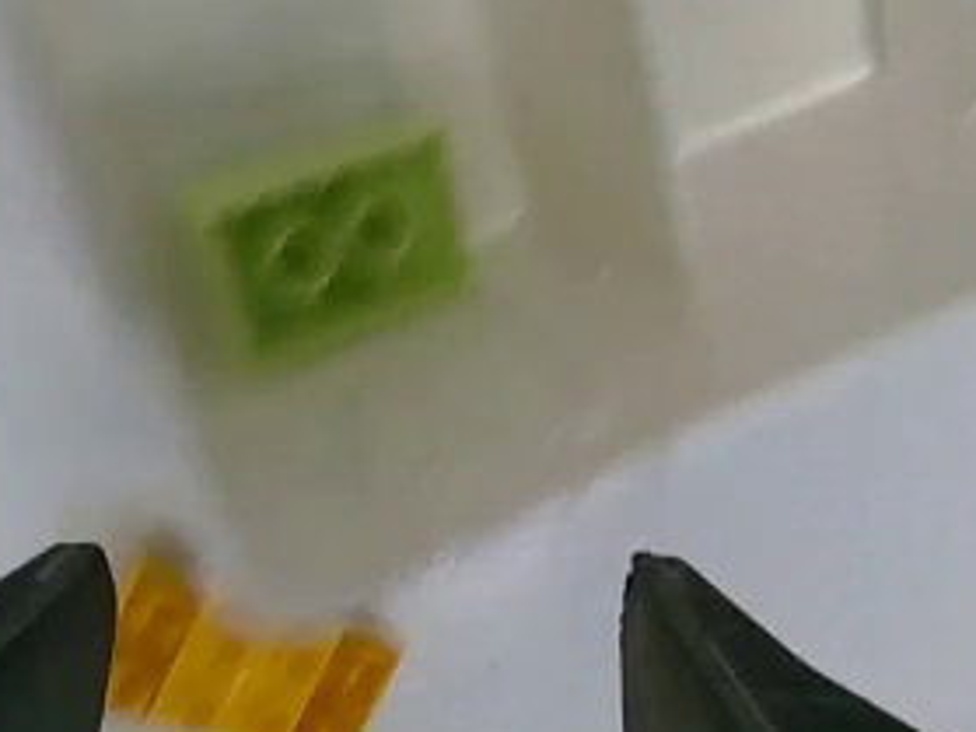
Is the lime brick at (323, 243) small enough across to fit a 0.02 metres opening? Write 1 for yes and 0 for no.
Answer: 0
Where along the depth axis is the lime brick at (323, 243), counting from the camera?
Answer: 0.249 metres.
